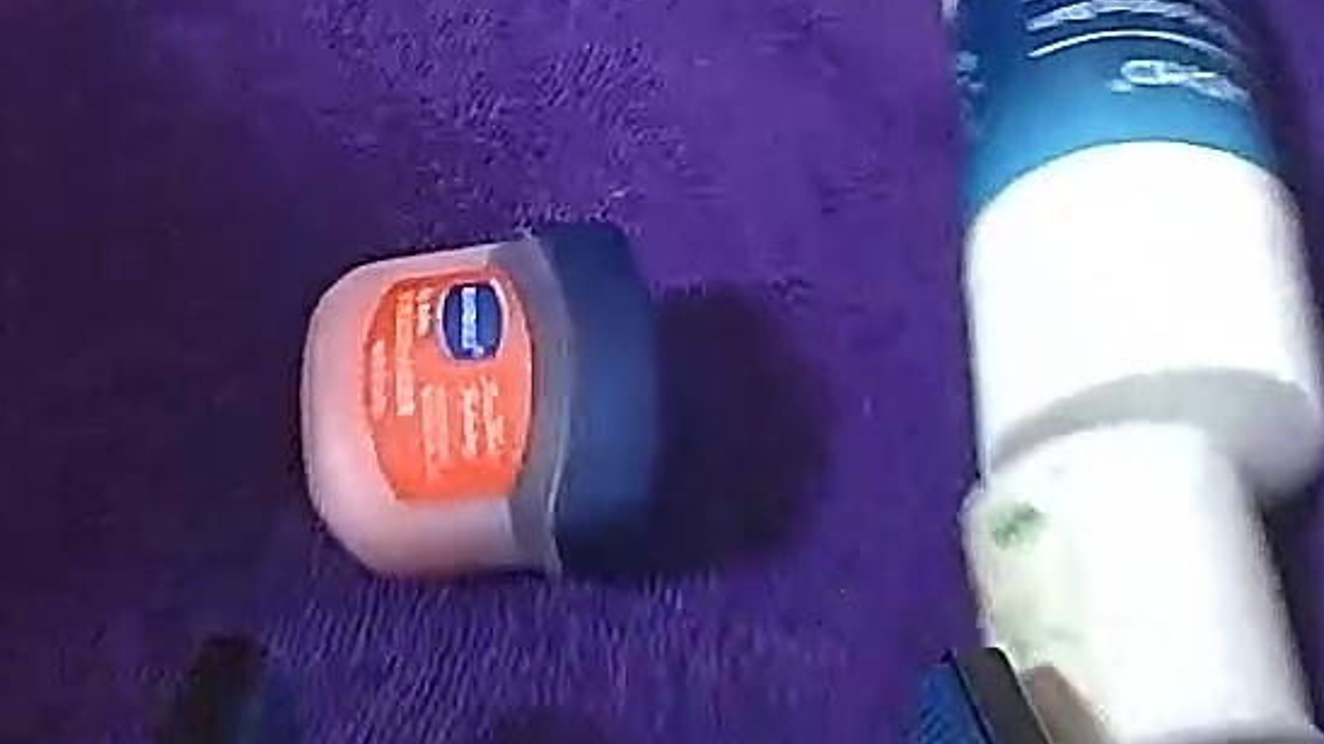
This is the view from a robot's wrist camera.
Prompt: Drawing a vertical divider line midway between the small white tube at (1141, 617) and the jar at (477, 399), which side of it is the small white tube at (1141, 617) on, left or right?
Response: right

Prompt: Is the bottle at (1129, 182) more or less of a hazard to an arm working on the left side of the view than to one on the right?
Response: less

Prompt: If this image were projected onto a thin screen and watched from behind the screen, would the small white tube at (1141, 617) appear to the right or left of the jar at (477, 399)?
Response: left

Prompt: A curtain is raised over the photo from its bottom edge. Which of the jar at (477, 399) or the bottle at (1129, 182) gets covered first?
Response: the jar

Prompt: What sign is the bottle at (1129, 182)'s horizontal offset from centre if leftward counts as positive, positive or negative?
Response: negative

